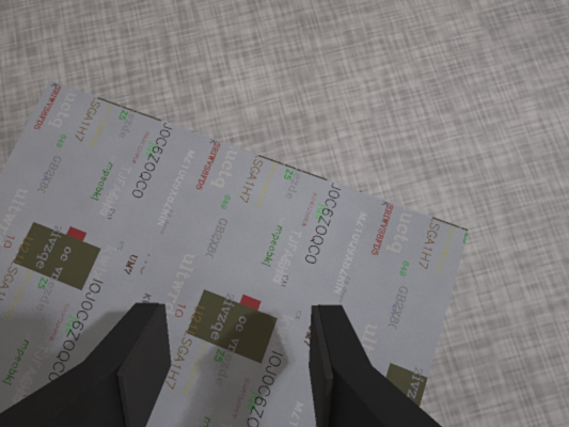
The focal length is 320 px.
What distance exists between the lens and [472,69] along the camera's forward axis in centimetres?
14.8

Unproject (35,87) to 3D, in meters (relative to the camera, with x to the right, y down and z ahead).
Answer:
(-0.113, -0.057, 0.142)

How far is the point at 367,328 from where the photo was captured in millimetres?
116

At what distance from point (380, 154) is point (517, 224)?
0.204ft

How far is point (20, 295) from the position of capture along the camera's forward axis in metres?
0.12

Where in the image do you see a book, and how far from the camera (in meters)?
[194,250], 0.119 meters

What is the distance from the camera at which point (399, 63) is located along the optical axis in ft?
0.48

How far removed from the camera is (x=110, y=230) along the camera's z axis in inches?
4.70

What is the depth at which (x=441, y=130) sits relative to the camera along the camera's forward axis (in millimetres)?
143

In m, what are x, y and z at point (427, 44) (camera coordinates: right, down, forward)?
(0.065, -0.077, 0.150)

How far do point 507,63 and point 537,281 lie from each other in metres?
0.10

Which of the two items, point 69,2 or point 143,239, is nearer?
point 143,239

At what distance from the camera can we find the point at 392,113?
144 mm

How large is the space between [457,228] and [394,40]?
9.0cm

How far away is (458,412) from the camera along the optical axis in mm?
125
